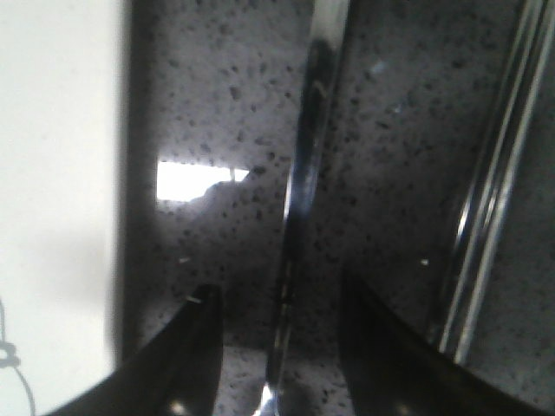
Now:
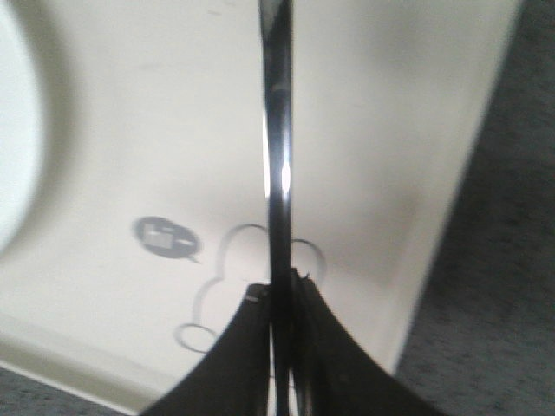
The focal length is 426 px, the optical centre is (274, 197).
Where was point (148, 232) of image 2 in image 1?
out of view
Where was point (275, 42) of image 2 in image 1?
moved
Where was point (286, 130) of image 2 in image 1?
moved
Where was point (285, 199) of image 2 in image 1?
moved
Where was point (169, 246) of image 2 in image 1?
out of view
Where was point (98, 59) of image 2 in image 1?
out of view
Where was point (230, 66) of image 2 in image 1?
out of view
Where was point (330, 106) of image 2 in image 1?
out of view
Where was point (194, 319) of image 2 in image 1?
out of view
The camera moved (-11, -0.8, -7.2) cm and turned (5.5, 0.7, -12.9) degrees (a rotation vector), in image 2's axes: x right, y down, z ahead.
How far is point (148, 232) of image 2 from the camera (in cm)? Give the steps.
In image 1: out of view, so can't triangulate
Depth ≈ 20.2 cm
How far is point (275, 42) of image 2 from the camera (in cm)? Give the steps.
In image 1: it moved, so can't triangulate
Depth ≈ 7.7 cm
